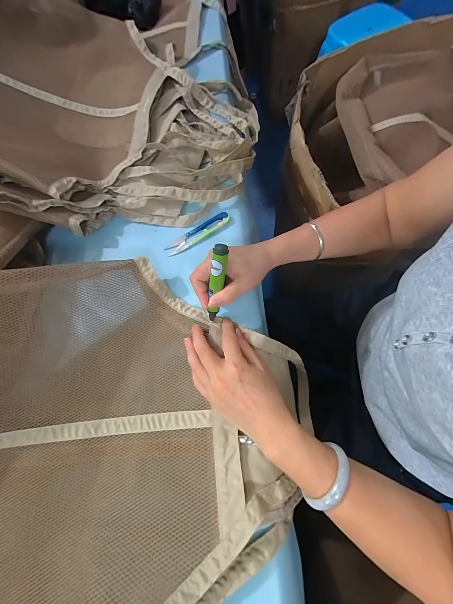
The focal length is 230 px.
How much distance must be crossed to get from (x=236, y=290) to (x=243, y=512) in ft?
0.813

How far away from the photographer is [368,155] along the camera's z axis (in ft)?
1.461

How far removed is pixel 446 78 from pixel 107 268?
2.714ft

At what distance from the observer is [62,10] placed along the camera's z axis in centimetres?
44.2

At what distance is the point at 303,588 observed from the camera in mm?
340

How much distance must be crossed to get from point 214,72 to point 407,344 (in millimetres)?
717

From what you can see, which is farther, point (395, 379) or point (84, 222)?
point (84, 222)

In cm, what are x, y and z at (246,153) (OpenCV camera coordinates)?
(3.5, -26.4, 41.2)

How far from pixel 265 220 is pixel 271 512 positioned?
48.19 inches

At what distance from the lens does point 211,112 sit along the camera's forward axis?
471mm

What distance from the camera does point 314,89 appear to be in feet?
1.908

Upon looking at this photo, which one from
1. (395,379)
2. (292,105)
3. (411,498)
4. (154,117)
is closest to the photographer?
(411,498)

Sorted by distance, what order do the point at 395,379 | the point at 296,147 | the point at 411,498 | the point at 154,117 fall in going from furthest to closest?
the point at 296,147 > the point at 154,117 > the point at 395,379 > the point at 411,498

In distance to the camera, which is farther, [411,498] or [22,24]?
[22,24]

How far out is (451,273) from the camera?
0.210 m

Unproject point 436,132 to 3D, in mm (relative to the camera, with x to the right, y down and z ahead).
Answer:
(425, -343, 471)

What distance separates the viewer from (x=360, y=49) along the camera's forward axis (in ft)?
1.761

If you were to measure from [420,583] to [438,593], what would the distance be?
0.039 ft

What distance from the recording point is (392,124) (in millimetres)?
473

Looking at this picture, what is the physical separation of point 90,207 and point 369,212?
17.34 inches

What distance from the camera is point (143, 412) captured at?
0.319 m

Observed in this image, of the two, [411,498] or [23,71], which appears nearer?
[411,498]

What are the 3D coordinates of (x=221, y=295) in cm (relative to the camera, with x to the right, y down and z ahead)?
(-0.7, -0.9, 29.7)
